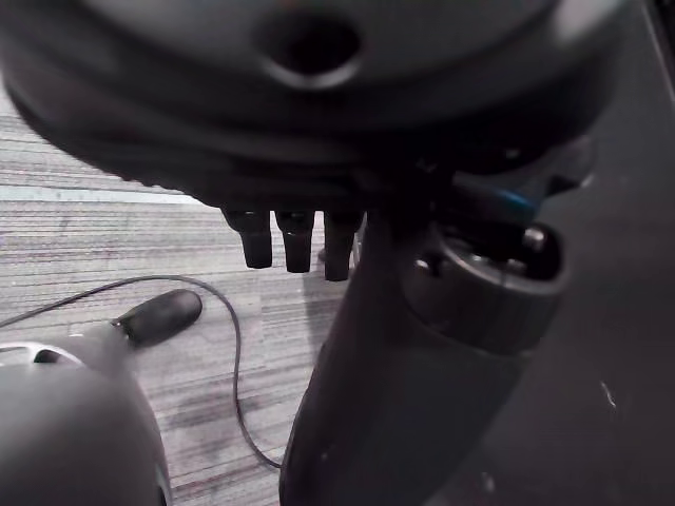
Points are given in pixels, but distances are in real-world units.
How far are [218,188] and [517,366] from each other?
7.4 centimetres

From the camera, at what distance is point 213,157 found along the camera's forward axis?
61 mm

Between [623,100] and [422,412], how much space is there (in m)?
0.195

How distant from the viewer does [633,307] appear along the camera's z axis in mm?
160

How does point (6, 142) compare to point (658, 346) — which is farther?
point (6, 142)

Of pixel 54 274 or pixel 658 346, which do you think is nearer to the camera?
pixel 658 346

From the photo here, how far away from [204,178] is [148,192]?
63.6cm

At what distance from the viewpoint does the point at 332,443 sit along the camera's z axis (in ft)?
0.302

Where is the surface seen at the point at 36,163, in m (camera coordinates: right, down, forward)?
(-0.516, -0.172, 0.539)

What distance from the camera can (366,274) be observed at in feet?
0.255

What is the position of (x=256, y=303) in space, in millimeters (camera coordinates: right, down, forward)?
(-166, 78, 645)

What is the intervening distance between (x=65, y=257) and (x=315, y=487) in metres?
0.636

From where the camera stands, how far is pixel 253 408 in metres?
0.622

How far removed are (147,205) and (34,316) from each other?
0.248 meters

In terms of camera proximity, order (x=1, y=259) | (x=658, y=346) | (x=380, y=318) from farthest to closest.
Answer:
(x=1, y=259) → (x=658, y=346) → (x=380, y=318)

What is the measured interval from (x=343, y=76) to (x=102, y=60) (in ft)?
0.121

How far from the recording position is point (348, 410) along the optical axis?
0.088m

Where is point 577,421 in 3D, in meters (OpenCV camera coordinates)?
(0.142, 0.093, 0.190)

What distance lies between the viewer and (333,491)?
9.3 cm

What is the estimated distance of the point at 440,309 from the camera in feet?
0.208

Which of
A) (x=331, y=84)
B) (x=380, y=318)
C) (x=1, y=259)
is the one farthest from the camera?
(x=1, y=259)

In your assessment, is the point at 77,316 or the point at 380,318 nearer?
the point at 380,318

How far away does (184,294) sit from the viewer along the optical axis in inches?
23.23
